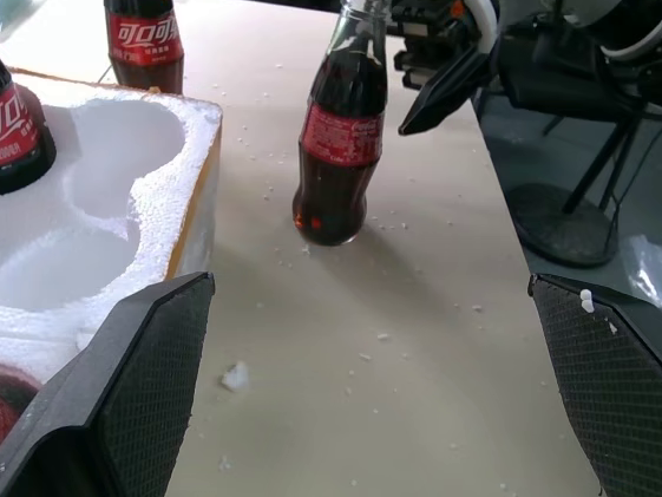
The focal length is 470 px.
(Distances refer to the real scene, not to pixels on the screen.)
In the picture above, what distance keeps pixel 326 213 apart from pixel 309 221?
0.60 inches

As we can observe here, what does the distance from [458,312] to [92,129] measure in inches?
9.83

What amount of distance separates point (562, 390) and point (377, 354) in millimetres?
198

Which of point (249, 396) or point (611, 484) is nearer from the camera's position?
point (611, 484)

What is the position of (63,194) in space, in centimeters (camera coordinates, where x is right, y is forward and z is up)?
(-13.4, 23.2, 2.7)

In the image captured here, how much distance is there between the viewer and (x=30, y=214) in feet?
0.72

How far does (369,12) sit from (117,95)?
146 millimetres

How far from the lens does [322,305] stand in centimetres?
30.4

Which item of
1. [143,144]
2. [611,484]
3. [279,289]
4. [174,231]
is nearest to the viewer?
[611,484]

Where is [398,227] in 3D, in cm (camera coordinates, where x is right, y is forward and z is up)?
(5.3, 36.7, 1.6)

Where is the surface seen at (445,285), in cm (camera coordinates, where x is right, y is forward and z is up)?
(8.2, 33.2, -2.6)

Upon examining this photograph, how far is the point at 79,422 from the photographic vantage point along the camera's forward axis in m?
0.06

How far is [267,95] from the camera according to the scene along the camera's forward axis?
461 mm

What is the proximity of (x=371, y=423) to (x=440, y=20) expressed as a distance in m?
0.25

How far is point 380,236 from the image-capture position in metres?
0.36

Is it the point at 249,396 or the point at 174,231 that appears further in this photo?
the point at 249,396

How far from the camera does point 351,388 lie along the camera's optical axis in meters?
0.26

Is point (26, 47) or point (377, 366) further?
point (26, 47)

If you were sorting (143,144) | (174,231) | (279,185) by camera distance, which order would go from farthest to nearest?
(279,185), (143,144), (174,231)

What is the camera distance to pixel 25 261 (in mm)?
196

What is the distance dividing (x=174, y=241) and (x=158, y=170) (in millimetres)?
47

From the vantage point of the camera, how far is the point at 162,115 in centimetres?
25.5

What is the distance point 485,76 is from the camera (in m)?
0.29
